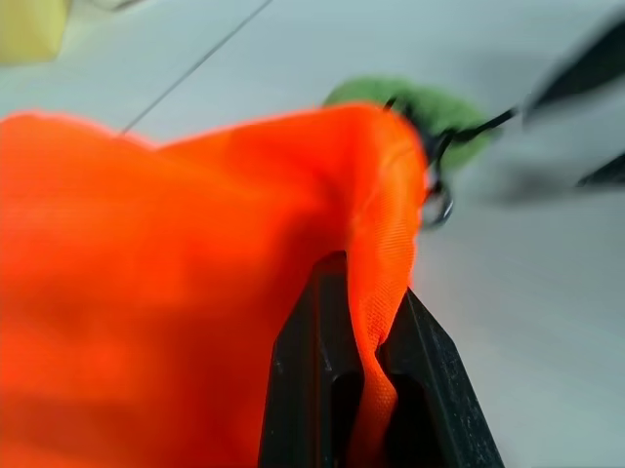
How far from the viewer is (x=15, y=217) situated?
0.143 meters

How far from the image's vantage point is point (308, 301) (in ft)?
0.234

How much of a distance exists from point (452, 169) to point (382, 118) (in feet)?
0.285

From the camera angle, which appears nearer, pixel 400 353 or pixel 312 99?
pixel 400 353

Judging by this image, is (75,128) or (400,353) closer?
(400,353)

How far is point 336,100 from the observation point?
0.639 ft

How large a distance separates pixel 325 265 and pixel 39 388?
0.345ft

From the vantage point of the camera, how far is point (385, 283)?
0.067 m

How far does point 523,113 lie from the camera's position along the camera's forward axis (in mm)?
184

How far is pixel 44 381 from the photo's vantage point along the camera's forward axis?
4.70 inches

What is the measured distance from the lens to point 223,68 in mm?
215

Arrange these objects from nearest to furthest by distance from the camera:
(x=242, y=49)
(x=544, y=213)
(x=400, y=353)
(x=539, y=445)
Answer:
1. (x=400, y=353)
2. (x=539, y=445)
3. (x=544, y=213)
4. (x=242, y=49)

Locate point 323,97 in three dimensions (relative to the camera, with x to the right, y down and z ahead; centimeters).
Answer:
(0.6, -7.2, 19.9)

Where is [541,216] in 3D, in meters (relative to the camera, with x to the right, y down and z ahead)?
(0.092, -0.008, 0.154)

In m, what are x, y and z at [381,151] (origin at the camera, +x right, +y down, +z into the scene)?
(0.015, -0.018, 0.084)

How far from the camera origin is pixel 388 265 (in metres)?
0.068

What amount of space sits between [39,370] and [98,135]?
95 millimetres

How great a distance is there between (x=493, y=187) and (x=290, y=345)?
132mm

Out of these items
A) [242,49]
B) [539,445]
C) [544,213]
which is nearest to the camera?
[539,445]

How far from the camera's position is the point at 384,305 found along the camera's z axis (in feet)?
0.215

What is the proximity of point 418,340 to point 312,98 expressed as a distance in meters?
0.162

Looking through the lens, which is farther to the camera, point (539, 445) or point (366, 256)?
point (539, 445)
